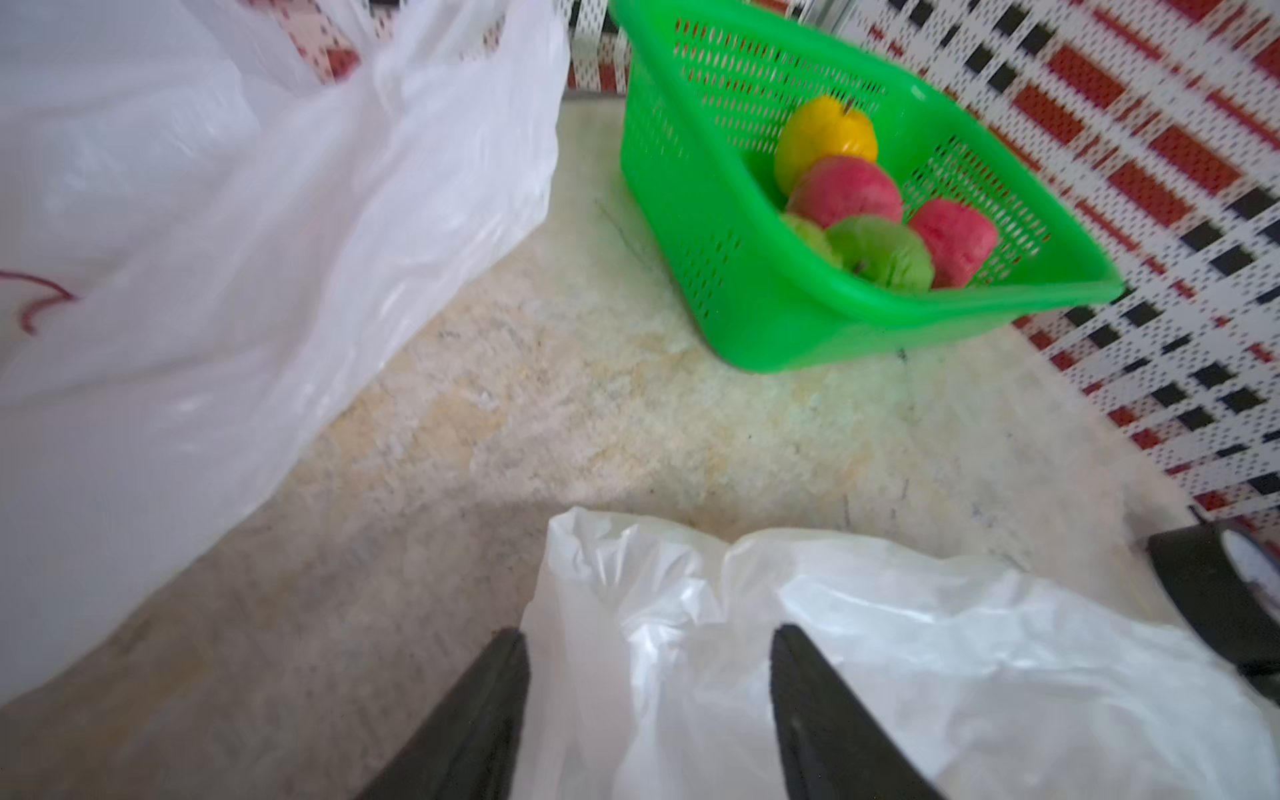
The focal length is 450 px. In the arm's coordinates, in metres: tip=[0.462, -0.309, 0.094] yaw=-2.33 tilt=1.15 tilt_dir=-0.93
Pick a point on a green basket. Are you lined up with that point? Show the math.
Green basket: at (727, 68)
Spot straight below the gripper: (562, 692)
Error right in the image ≈ 0.066 m
Error up in the image ≈ 0.370 m
Image right, in the arm's axes = (cos(yaw), sin(yaw)) = (cos(-2.33), sin(-2.33)) = (-0.688, -0.725)
Image up, in the arm's axes = (-sin(yaw), cos(yaw)) = (0.725, -0.688)
Move = error right × image right + error up × image up = 0.066 × (-0.688, -0.725) + 0.370 × (0.725, -0.688) = (0.223, -0.302) m
Target = tip + move = (0.462, -0.309) + (0.223, -0.302) = (0.685, -0.611) m
Distance to move = √(0.223² + (-0.302)²) = 0.375 m
Lined up (within 0.02 m)? 0.375 ≥ 0.02, so no
